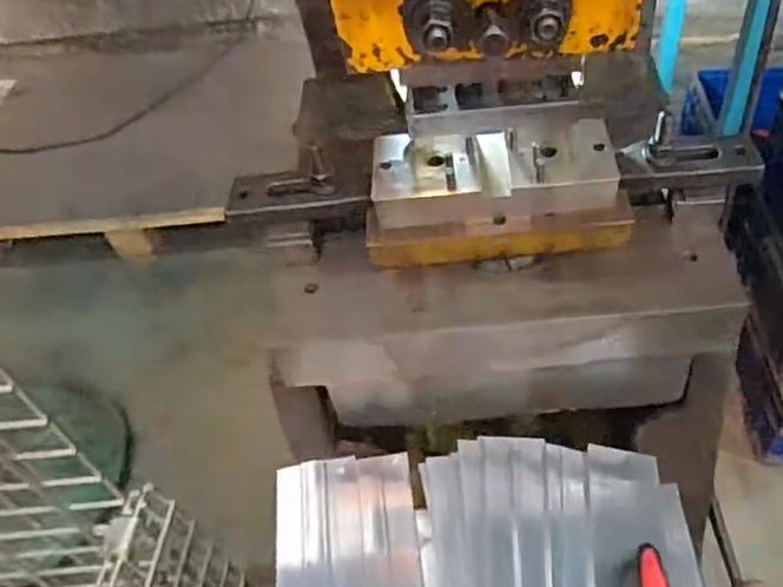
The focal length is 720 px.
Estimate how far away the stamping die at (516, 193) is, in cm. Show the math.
Endpoints: (367, 217), (626, 194)
Real size: about 20.7 cm
Apparent size = sqrt((626 - 367)^2 + (217 - 194)^2) = 260 px
Distance = focal length * real size / apparent size = 720 * 20.7 / 260 = 57.3 cm
